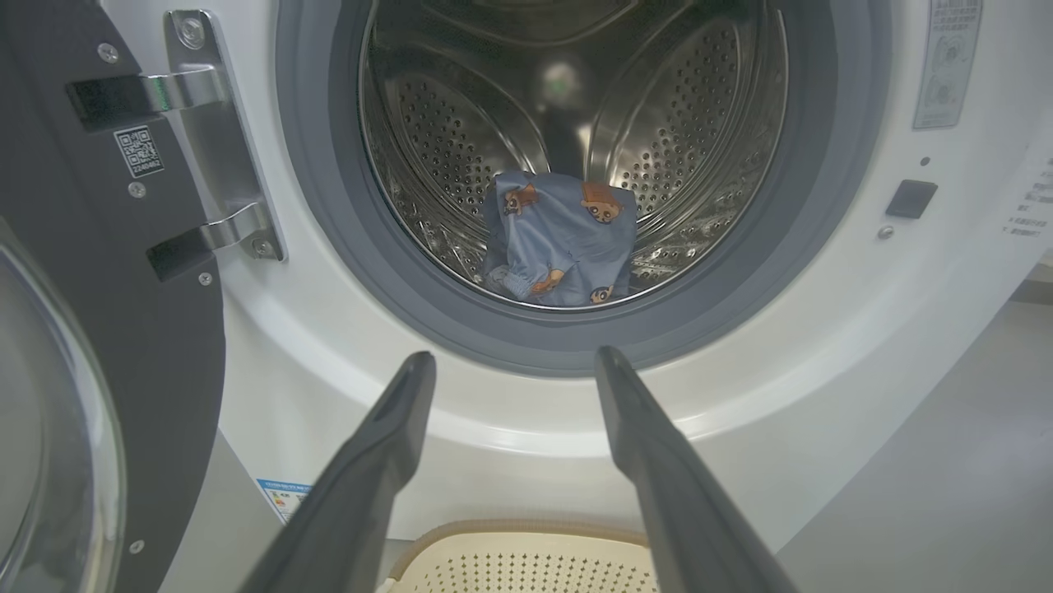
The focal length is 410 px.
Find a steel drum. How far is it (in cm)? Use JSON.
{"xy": [659, 123], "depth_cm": 56.6}
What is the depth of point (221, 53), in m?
0.207
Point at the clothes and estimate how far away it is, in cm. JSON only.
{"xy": [559, 238], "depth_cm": 39.4}
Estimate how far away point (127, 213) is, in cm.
18.4
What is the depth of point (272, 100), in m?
0.226
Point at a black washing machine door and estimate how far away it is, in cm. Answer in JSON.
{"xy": [99, 329], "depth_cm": 17.6}
